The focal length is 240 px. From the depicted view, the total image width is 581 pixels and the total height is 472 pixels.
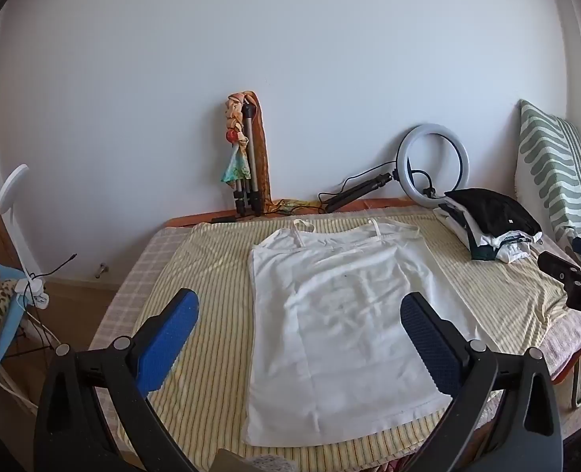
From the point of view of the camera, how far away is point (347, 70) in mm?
507

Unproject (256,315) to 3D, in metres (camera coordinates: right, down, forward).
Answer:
(-0.054, 0.124, 0.367)

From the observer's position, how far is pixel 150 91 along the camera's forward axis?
0.509 meters

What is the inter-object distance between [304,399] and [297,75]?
655mm

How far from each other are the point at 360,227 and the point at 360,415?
40.8 centimetres

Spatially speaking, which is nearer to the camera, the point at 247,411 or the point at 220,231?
the point at 247,411

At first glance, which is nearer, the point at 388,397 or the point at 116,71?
the point at 388,397

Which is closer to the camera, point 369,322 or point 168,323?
point 168,323

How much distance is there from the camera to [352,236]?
21.00 inches

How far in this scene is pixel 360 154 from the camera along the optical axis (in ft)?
2.076

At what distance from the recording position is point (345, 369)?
27.7 centimetres

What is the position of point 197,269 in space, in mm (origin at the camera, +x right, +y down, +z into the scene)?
(-195, 72, 482)

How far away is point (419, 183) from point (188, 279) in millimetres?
668

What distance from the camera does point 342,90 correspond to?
1.764 feet

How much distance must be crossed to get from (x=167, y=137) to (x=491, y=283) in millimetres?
863

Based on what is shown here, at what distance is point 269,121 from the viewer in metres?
0.580

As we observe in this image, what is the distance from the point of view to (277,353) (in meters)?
0.304

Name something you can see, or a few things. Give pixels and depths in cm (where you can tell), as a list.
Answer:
- yellow striped cloth (209, 329): 35.2 cm
- lamp (11, 189)
